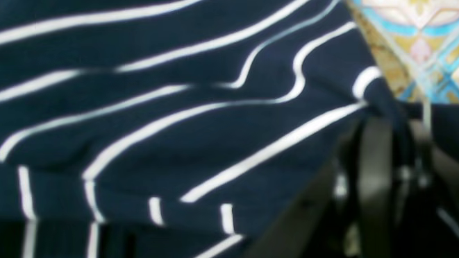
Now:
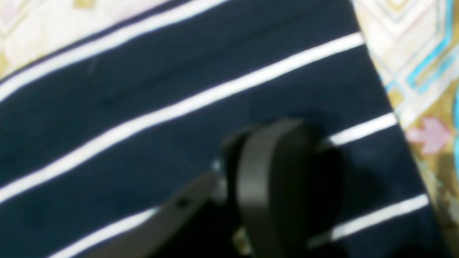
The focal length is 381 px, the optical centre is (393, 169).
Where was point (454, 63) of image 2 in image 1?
out of view
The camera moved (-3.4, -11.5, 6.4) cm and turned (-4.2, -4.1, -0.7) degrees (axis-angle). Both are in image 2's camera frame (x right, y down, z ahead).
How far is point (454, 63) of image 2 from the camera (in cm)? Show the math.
In image 1: out of view, so can't triangulate
Estimated depth ≈ 11.8 cm
